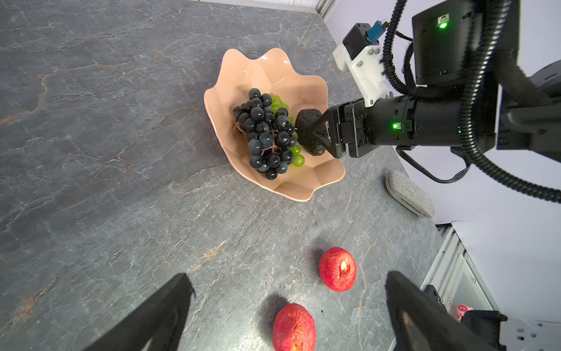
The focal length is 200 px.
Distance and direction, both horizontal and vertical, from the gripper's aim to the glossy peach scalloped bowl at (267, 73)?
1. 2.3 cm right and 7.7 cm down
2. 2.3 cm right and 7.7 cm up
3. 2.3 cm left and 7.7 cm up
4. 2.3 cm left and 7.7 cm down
3.
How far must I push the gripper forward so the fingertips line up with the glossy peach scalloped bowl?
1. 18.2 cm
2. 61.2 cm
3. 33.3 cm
3.
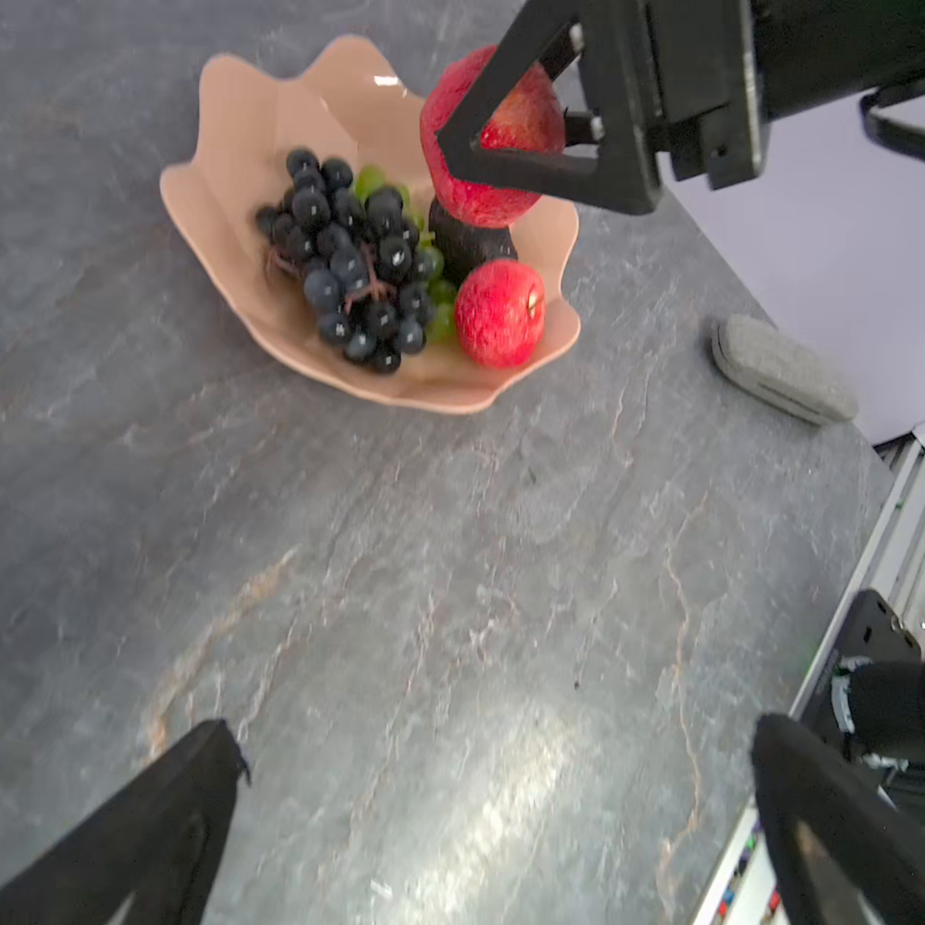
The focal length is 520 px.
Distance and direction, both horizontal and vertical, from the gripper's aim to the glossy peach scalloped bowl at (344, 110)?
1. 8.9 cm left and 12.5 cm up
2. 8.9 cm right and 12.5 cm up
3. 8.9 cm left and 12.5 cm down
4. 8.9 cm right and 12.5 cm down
1.
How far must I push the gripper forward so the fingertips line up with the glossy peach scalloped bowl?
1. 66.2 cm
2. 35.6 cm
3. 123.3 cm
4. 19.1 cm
2.
